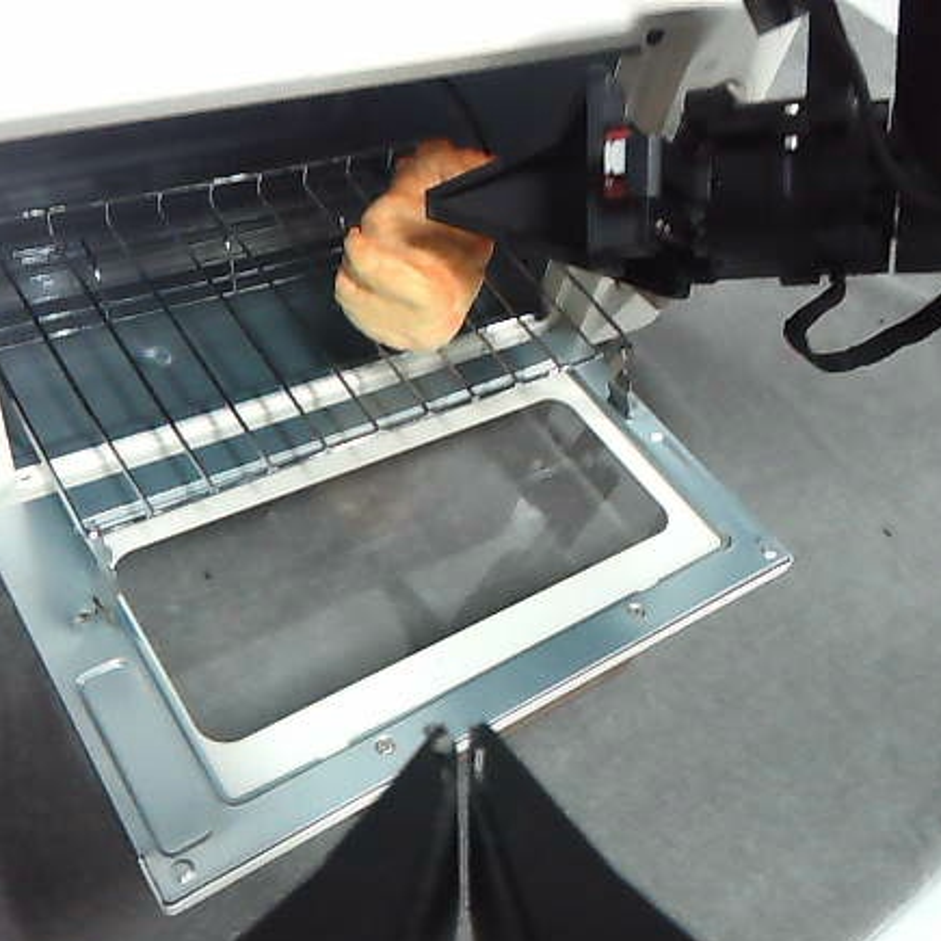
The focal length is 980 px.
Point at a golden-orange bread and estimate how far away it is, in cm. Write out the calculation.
Position in the image: (412, 271)
Edge pixels: (387, 345), (450, 143)
Size in pixels = sqrt((450 - 387)^2 + (345 - 143)^2) = 212 px
Physical size: about 8.7 cm
Distance from the camera = focal length * physical size / size in pixels = 980 * 8.7 / 212 = 40.2 cm
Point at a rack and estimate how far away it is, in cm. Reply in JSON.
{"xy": [176, 351], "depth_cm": 44.8}
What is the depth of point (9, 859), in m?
0.329
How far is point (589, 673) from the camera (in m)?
0.371
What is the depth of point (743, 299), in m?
0.608
